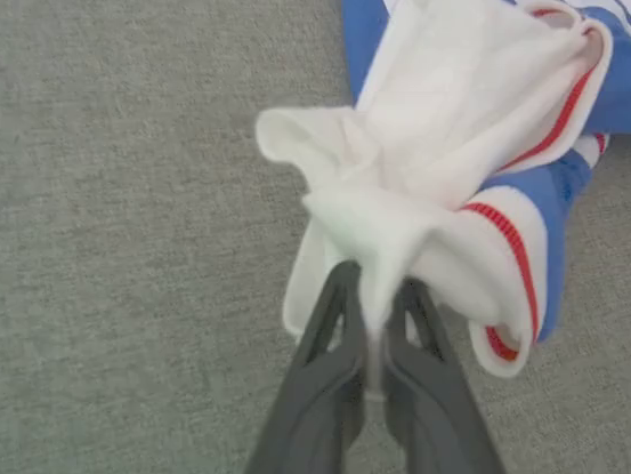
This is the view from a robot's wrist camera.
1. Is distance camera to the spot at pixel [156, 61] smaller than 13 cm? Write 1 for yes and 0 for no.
0
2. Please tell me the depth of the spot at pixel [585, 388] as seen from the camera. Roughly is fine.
17 cm
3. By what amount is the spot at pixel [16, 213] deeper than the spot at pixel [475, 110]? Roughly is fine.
3 cm
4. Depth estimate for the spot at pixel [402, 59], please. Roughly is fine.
12 cm
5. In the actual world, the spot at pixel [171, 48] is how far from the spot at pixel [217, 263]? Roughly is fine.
7 cm
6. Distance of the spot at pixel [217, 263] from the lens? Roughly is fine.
15 cm
